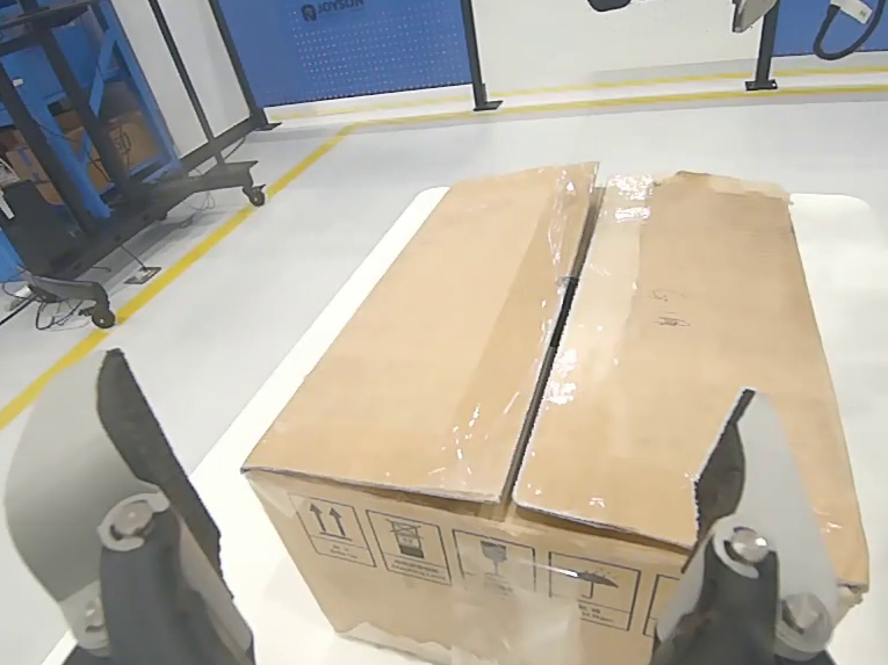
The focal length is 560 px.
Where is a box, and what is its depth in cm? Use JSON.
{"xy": [478, 475], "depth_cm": 22.5}
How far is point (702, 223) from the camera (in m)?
0.353
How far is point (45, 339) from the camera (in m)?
1.958
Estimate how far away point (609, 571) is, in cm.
20.3
